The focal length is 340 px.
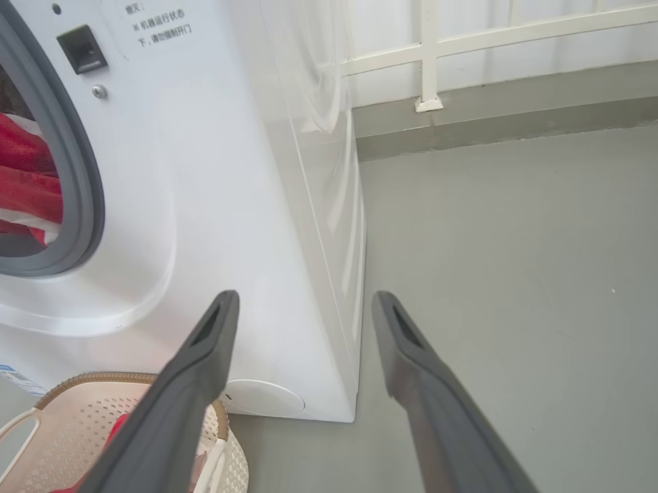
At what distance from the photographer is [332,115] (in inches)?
16.18

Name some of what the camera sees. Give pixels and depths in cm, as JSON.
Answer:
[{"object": "white railing", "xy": [425, 61], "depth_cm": 104.8}, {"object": "basket", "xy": [82, 379], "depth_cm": 41.1}]

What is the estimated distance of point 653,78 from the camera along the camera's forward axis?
0.98 metres

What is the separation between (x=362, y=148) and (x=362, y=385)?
74.8cm

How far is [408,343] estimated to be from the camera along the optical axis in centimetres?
8.9

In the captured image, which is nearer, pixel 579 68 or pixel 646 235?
pixel 646 235

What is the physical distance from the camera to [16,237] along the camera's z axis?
1.133 feet

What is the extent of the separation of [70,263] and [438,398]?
36.8 cm

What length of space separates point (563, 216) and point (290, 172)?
701 millimetres

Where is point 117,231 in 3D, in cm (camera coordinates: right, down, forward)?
(-18.4, -1.4, 27.6)

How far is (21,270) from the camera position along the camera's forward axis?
1.077 ft

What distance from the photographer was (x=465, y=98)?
44.42 inches

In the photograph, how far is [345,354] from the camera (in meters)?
0.39

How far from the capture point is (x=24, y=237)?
0.34m

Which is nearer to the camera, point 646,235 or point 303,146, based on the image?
point 303,146

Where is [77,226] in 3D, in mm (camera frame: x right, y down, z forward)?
(-219, -18, 272)

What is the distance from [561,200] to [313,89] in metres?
0.68

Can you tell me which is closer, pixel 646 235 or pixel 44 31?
pixel 44 31
